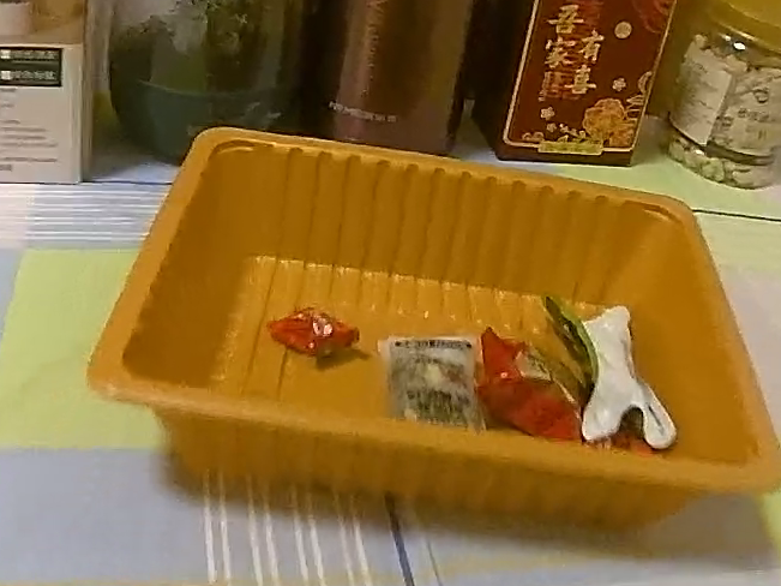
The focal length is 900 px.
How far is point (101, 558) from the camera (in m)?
0.331
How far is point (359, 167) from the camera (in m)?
0.468
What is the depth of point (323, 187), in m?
0.474
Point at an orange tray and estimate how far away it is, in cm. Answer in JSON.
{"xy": [268, 227], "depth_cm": 48.2}
